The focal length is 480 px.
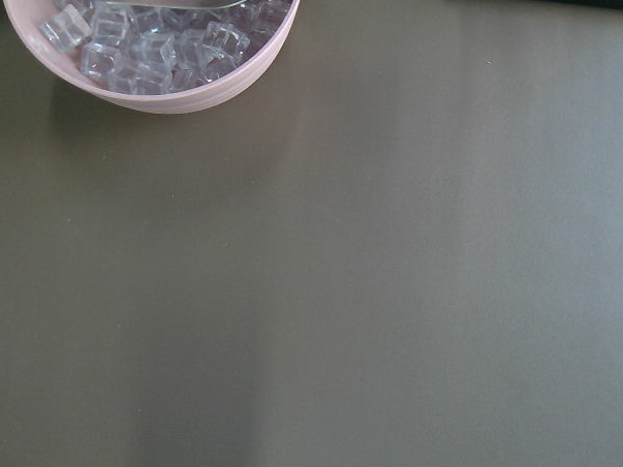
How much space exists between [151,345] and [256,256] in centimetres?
10.4

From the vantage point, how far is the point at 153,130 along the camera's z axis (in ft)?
1.279

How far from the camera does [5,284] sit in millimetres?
373

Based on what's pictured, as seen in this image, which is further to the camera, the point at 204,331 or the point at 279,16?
the point at 204,331

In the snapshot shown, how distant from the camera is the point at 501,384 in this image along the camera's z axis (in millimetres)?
363

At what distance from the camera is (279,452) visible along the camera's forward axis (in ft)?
1.169

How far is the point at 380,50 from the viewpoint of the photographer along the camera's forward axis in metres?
0.400

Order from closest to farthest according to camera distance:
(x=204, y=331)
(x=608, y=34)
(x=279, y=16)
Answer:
1. (x=279, y=16)
2. (x=204, y=331)
3. (x=608, y=34)

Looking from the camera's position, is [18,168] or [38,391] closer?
[38,391]

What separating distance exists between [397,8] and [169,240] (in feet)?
0.889

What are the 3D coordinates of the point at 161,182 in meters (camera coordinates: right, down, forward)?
(-0.120, -0.041, 0.384)

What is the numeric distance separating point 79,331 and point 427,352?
0.267 m

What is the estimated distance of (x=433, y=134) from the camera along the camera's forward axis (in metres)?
0.390

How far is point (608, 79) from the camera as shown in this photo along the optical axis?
39.7 centimetres

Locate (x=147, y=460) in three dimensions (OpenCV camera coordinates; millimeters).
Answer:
(-122, 168, 355)

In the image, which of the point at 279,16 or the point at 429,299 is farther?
the point at 429,299

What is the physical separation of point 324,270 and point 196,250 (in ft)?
0.334

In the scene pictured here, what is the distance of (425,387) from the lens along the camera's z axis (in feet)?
1.189

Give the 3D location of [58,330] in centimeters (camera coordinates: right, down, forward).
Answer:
(-19.4, 7.4, 36.8)

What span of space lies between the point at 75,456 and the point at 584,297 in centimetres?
40.6

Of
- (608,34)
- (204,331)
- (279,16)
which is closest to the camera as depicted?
(279,16)

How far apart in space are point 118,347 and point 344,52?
0.978 feet

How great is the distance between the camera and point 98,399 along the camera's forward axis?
14.22 inches
